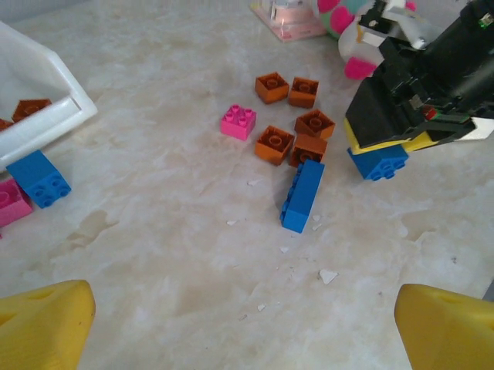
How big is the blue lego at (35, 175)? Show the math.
Actual span: about 4.8 cm
Opposite edges: (22, 158), (55, 200)
Span in pixels = sqrt((55 - 22)^2 + (200 - 158)^2) = 53 px
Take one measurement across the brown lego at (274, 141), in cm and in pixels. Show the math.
Actual span: about 3.7 cm
Opposite edges: (266, 160), (280, 130)
Span in pixels = sqrt((280 - 266)^2 + (160 - 130)^2) = 33 px
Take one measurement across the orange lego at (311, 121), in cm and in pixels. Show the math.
Actual span: about 4.2 cm
Opposite edges: (296, 118), (333, 127)
Span in pixels = sqrt((333 - 296)^2 + (127 - 118)^2) = 38 px
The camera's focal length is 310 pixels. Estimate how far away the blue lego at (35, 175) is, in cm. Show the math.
Depth = focal length * actual span / span in pixels = 310 * 4.8 / 53 = 28.1 cm
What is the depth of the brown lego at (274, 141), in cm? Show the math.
Depth = focal length * actual span / span in pixels = 310 * 3.7 / 33 = 34.8 cm
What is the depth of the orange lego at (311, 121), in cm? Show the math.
Depth = focal length * actual span / span in pixels = 310 * 4.2 / 38 = 34.3 cm
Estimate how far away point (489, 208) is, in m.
0.307
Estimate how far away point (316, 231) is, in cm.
28.4
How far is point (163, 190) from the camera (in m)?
0.306
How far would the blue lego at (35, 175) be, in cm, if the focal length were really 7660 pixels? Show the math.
Depth = focal length * actual span / span in pixels = 7660 * 4.8 / 53 = 693.7 cm
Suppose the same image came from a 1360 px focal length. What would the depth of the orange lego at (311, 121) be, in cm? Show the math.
Depth = focal length * actual span / span in pixels = 1360 * 4.2 / 38 = 150.3 cm
